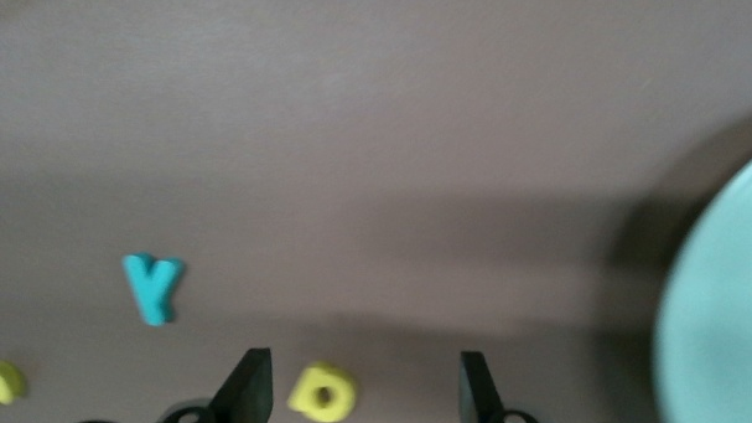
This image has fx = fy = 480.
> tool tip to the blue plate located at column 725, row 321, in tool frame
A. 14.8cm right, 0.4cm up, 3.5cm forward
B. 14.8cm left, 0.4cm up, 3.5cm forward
A
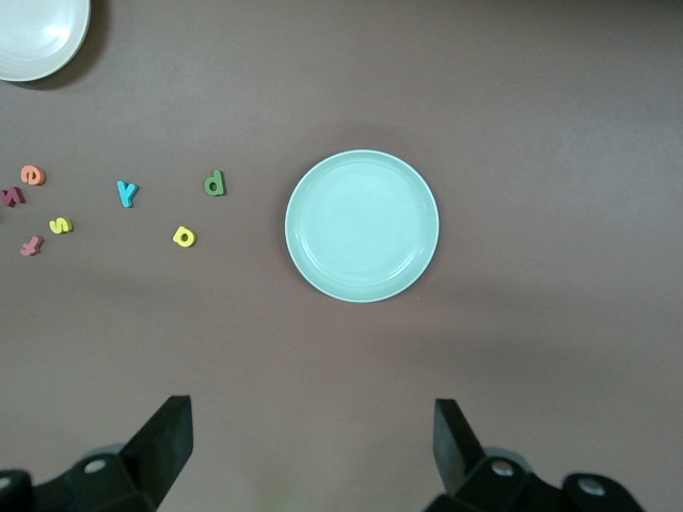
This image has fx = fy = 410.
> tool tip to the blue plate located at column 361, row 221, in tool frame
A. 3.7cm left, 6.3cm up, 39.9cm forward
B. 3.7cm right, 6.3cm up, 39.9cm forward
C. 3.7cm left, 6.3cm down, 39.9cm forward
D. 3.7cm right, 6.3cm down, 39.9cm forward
B
